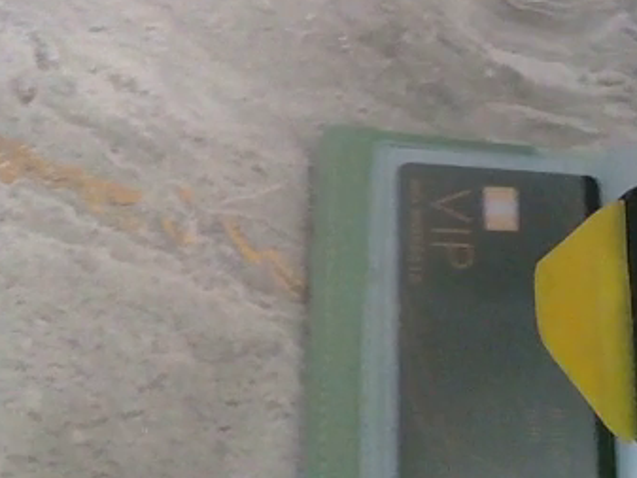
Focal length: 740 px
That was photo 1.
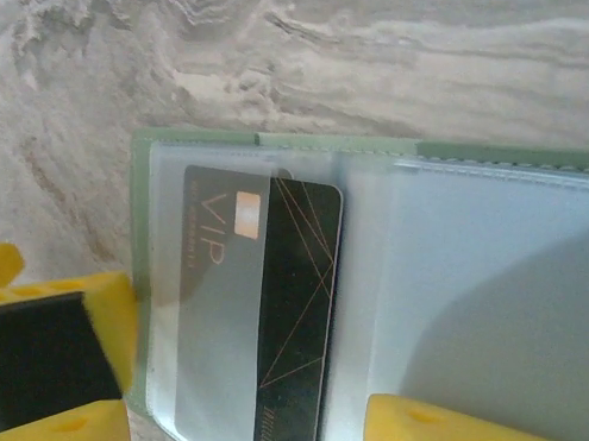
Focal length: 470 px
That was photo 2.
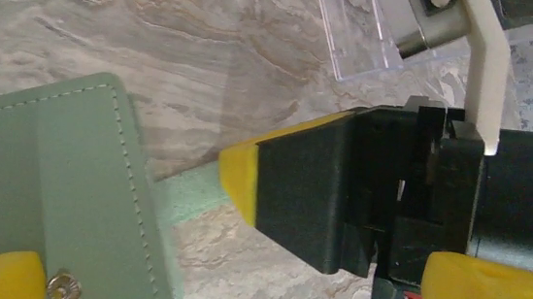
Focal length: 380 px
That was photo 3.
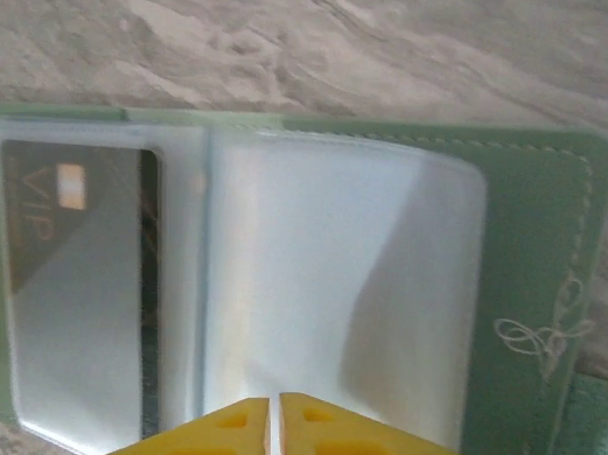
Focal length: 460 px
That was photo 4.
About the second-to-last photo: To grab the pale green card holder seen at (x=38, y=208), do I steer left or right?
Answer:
Should be left.
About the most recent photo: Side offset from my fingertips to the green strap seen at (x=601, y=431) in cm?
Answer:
That's 5.8 cm right.
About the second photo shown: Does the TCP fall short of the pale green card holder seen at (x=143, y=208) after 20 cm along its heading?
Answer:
no
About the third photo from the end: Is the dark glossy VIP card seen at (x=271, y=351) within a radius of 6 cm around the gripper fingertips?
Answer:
yes
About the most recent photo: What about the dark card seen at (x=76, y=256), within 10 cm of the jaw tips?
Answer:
yes
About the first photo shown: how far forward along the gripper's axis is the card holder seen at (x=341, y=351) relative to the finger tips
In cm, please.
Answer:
7.5 cm or so.
